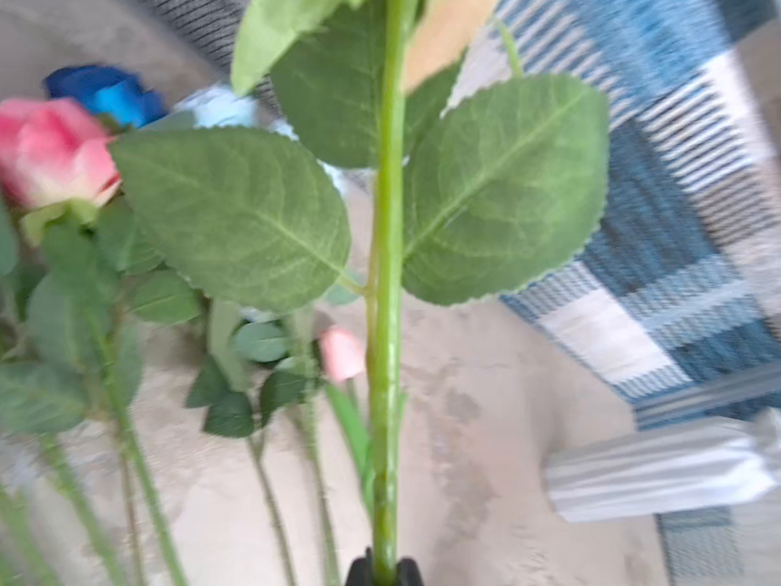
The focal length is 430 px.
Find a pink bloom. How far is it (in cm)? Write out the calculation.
Location: (38, 143)
Edge pixels: (38, 101), (42, 207)
Apparent size = √((42 - 38)² + (207 - 101)²) = 106 px
Real size ≈ 5.6 cm
Depth = focal length × real size / apparent size = 430 × 5.6 / 106 = 22.7 cm
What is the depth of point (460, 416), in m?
0.476
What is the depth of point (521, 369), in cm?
60.2
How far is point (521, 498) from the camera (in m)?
0.502
